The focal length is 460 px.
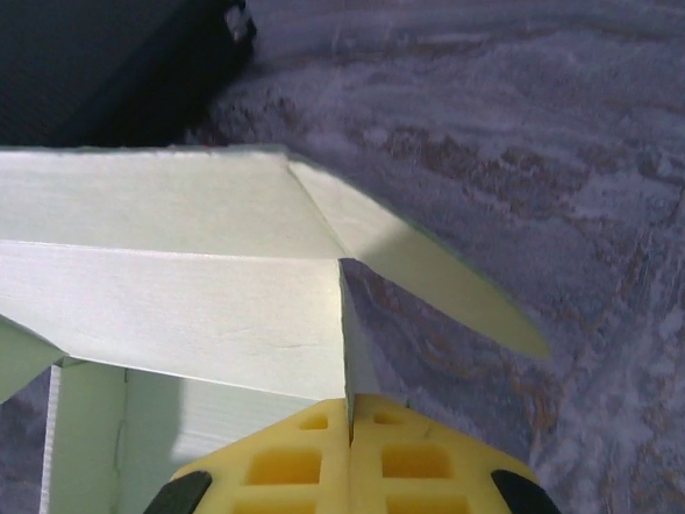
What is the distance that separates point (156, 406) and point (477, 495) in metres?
0.205

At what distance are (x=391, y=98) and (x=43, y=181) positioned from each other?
26.0cm

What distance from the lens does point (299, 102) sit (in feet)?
1.055

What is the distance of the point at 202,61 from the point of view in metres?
0.305

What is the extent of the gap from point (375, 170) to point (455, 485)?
24.3cm

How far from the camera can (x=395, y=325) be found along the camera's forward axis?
24.9 cm

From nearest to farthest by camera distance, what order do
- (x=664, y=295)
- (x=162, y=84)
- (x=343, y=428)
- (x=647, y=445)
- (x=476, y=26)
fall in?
(x=343, y=428) → (x=647, y=445) → (x=664, y=295) → (x=162, y=84) → (x=476, y=26)

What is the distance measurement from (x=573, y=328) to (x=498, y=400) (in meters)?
0.054

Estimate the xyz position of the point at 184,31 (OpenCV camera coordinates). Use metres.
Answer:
(-0.101, -0.144, 0.286)

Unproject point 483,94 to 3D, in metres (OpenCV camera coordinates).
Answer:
(0.092, -0.106, 0.293)

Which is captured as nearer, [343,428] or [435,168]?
[343,428]

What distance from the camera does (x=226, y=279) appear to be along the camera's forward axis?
0.107 meters

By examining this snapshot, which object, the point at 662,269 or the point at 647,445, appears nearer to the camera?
the point at 647,445

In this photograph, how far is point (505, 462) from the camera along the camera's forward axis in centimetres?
6.6

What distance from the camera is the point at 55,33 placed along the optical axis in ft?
0.990

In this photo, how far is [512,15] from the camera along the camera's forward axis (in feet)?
1.023

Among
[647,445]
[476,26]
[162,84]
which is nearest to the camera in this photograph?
[647,445]

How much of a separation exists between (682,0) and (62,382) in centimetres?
41.8

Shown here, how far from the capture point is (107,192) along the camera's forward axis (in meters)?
0.080

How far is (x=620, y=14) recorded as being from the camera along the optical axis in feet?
0.965

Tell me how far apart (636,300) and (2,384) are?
28.4 centimetres

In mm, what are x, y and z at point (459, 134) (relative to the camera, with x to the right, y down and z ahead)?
(74, -78, 285)

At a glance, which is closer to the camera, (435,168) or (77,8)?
(435,168)
